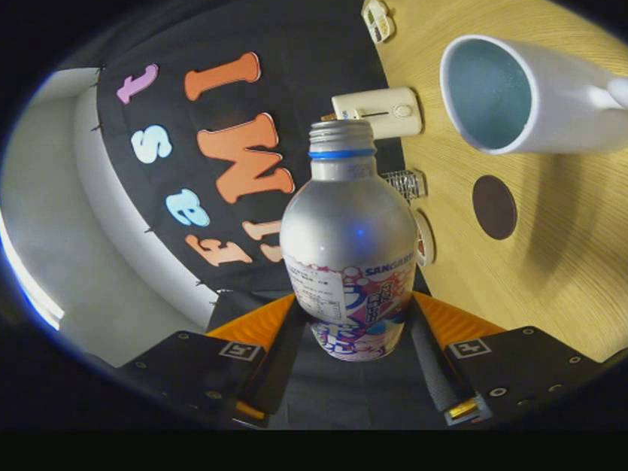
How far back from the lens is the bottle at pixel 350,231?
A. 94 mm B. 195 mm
A.

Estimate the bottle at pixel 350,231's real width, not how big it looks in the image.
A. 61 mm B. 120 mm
A.

